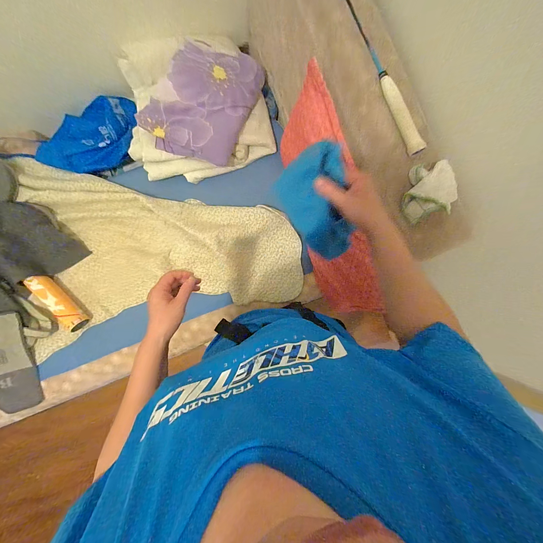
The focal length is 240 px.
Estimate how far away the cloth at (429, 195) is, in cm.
51.9
